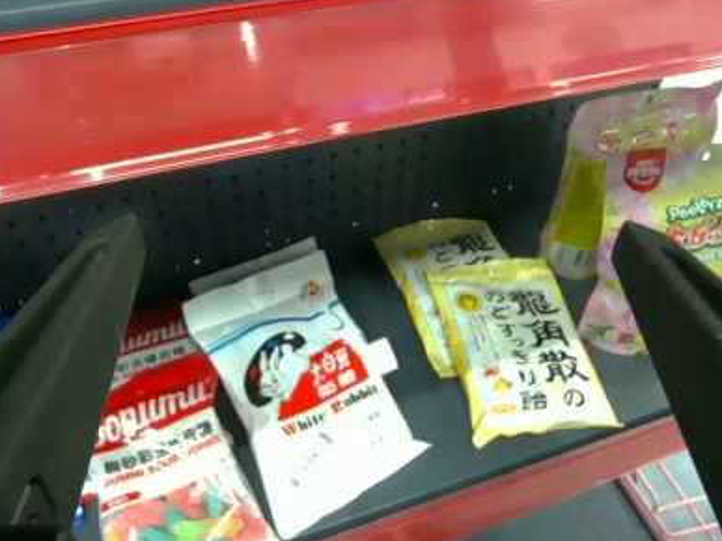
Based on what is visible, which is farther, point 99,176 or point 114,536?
point 114,536

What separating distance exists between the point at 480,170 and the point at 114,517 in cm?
48.6

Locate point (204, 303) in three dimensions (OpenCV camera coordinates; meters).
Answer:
(-0.139, 0.029, 0.536)

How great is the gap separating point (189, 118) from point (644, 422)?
0.534 meters

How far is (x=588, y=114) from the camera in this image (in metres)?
0.541

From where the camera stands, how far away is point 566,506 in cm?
91.6

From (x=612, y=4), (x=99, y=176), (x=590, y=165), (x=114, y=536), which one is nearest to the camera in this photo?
(x=99, y=176)

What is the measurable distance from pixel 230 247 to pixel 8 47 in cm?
48.6

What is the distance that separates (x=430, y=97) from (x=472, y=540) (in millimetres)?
836

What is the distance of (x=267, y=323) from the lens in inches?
21.43

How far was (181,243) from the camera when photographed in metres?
0.603

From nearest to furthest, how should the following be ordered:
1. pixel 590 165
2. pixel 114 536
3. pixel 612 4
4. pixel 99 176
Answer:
1. pixel 99 176
2. pixel 612 4
3. pixel 114 536
4. pixel 590 165

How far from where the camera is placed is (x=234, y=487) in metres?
0.473

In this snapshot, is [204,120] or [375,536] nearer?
[204,120]

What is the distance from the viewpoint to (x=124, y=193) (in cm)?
54.8

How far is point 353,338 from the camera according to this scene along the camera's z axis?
0.546m

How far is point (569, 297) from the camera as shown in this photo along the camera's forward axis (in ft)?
2.073

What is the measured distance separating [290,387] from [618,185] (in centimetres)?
31.9

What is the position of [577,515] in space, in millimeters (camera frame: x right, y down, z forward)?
(319, 363, 913)

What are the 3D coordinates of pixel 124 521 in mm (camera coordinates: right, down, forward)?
(-178, 188, 450)

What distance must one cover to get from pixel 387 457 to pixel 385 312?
0.160 meters

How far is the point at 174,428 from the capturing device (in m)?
0.480

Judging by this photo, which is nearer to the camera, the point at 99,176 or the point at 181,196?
the point at 99,176
